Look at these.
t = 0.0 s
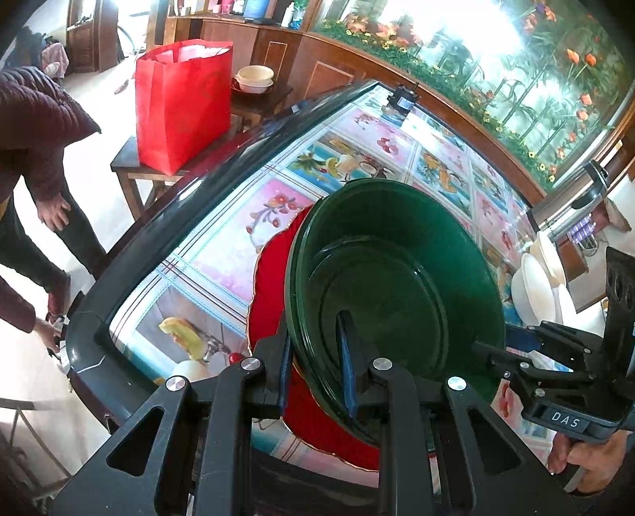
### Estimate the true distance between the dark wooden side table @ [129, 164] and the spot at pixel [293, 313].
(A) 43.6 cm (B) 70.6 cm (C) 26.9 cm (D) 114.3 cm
(B)

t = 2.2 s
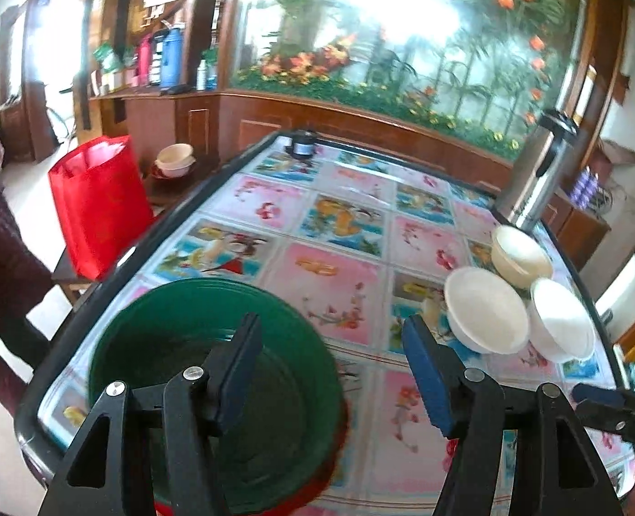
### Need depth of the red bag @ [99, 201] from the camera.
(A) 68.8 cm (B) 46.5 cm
(B)

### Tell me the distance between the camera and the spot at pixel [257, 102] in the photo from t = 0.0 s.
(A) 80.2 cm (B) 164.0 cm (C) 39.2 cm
(A)

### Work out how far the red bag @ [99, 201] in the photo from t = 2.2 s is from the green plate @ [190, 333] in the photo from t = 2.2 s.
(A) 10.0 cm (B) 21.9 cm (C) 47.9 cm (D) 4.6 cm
(C)

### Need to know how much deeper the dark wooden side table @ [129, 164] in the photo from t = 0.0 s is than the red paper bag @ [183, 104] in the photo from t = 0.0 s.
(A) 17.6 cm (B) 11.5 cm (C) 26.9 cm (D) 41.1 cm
(B)

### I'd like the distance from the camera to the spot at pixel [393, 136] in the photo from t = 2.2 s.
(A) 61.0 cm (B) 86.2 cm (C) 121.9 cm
(C)

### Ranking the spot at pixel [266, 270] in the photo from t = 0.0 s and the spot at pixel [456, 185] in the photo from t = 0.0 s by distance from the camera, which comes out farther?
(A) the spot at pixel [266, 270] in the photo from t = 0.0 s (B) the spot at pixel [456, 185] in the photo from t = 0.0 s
(B)

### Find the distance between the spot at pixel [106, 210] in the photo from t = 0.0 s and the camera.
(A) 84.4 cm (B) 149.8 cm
(A)

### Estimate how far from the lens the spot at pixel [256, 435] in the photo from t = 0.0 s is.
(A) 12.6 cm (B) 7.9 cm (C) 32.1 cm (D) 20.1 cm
(A)

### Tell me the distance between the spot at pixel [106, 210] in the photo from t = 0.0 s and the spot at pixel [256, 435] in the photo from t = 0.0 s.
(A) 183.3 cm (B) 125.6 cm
(B)

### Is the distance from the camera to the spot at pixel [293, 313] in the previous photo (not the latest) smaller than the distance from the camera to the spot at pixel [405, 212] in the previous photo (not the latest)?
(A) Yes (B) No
(A)

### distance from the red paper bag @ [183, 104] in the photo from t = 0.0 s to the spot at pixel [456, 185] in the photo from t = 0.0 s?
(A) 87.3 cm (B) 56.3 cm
(B)

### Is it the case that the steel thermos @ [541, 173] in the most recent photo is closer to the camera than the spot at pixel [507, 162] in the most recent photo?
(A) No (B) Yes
(B)

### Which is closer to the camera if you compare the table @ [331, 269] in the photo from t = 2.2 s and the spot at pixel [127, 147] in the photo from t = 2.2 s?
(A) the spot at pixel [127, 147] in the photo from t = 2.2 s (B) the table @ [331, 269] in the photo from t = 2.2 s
(B)

